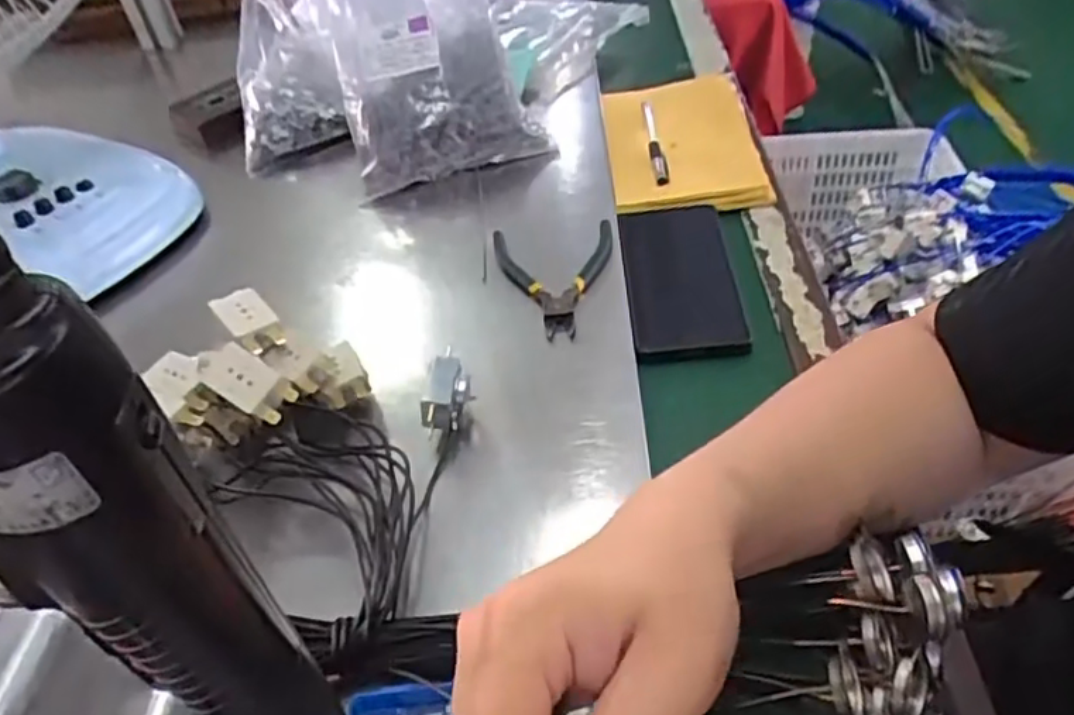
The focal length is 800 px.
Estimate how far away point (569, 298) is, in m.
0.56
